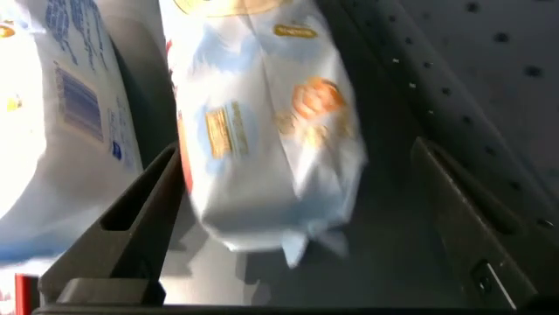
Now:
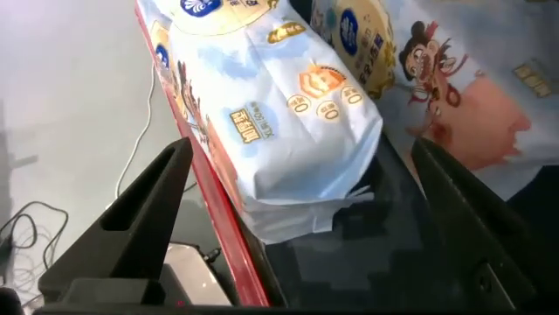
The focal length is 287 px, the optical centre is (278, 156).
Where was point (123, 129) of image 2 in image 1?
hidden
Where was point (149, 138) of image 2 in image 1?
hidden
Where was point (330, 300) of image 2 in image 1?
out of view
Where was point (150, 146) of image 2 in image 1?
hidden
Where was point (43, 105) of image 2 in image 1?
out of view
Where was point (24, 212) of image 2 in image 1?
out of view
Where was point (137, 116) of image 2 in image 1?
hidden
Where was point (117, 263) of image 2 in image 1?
on the gripper
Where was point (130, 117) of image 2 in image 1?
hidden
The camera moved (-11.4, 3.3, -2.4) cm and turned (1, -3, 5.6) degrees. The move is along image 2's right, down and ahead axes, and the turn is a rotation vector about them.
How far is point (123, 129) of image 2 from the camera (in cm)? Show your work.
Match in image 1: hidden, so can't triangulate
Depth by eye ≈ 126.5 cm
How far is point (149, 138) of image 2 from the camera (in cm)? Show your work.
Match in image 1: hidden, so can't triangulate
Depth by eye ≈ 127.0 cm
